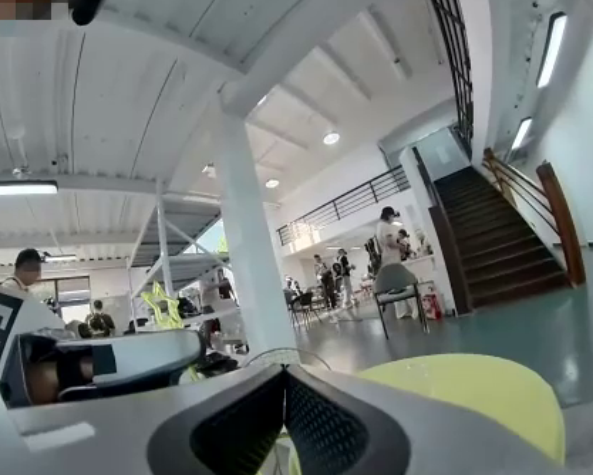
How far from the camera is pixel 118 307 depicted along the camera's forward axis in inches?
152.07

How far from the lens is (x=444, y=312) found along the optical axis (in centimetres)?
216.5

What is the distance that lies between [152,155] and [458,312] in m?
3.868

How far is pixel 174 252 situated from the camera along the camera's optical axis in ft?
7.712

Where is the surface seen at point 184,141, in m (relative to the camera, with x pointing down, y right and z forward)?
(-1.067, -1.204, 2.108)

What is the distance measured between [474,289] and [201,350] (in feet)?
10.200

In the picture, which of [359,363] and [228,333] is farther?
[228,333]

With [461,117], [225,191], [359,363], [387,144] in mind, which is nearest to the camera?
[225,191]

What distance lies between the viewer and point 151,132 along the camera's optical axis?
1824 mm

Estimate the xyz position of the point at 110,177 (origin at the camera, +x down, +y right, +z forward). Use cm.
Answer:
(-79.4, -225.0, 210.2)

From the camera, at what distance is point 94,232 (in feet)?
10.024

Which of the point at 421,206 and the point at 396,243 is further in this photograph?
the point at 396,243

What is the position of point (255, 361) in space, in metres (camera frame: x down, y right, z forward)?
(0.762, -0.252, 1.176)

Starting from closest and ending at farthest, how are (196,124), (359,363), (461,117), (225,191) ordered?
(225,191) < (359,363) < (196,124) < (461,117)

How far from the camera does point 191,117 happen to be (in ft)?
6.065

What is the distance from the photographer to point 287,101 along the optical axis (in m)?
5.703

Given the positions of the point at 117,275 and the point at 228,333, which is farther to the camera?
the point at 117,275

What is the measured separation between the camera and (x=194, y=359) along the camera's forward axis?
13.1 centimetres

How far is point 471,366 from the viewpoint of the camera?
457mm

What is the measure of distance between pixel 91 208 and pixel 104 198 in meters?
0.351

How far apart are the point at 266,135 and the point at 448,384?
7397 millimetres

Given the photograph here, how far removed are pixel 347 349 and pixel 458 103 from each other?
5.120 m

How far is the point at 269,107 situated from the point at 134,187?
4.774 meters
